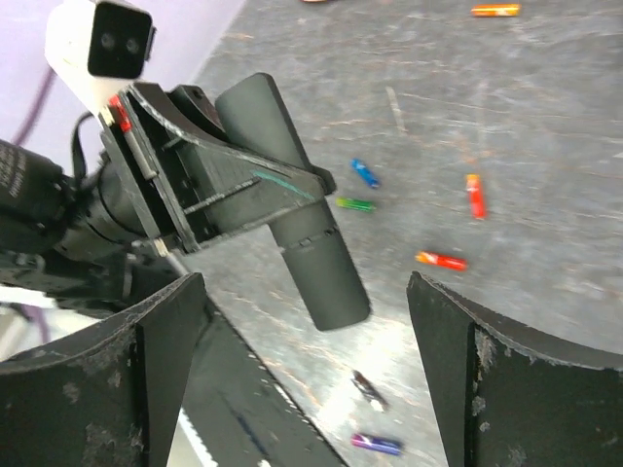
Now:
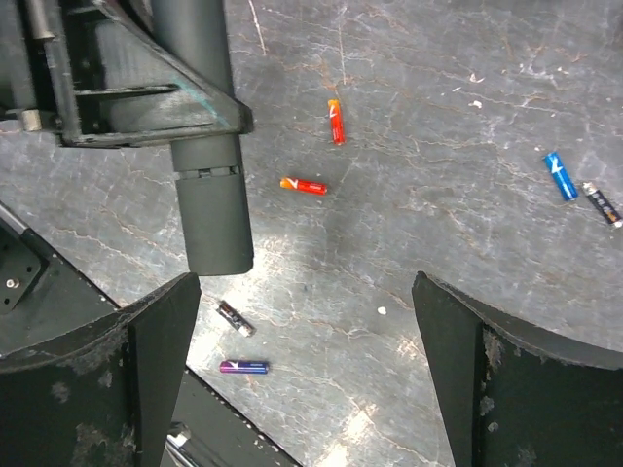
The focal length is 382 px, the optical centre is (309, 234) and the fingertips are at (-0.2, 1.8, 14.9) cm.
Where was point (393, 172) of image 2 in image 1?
[544, 248]
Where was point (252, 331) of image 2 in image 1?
[386, 407]
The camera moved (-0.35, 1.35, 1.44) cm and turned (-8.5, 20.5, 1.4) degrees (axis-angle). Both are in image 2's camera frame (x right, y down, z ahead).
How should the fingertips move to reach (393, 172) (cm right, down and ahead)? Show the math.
In image 1: (544, 248)
Lens distortion: small
Corrected for the turn = (544, 248) rotated by (8.5, -20.5, -1.4) degrees = (384, 189)
Disparity in y = 189 - 172 = 17 px
Pixels from centre = 189 - 234 = -45 px
Depth = (focal length × move down - pixels from centre × move ahead) / disparity = (382 × 1.35 - (-45) × 1.44) / 17 = (515.7 - (-64.8)) / 17 = 580.5 / 17 = 34.1 cm
Right of the camera = (x - centre x) × depth / focal length = (393 - 309) × 34.1 / 382 = 7.5 cm
Down from the camera = (y - centre y) × depth / focal length = (172 - 234) × 34.1 / 382 = -5.5 cm
From the fingertips = (right, down, depth) - fingertips = (7.5, -5.5, 34.1) - (-0.2, 1.8, 14.9) = (7.7, -7.3, 19.2) cm
Between the fingers? no
